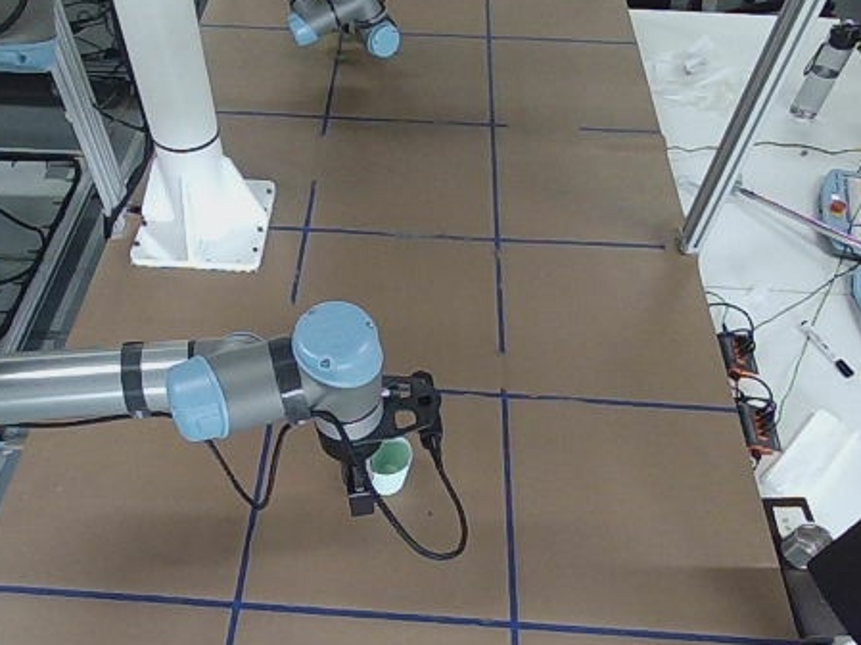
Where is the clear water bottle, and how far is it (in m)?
(825, 66), 1.817 m
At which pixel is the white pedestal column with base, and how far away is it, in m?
(202, 212), 1.383 m
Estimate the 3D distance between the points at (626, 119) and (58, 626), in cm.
161.9
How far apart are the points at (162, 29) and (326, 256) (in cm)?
50.1
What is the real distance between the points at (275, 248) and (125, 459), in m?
0.542
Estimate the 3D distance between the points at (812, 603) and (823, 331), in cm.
66.4
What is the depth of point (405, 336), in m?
1.313
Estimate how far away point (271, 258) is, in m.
1.435
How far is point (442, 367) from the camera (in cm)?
127.1
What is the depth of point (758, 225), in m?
1.649
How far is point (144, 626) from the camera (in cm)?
100.6
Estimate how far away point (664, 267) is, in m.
1.417
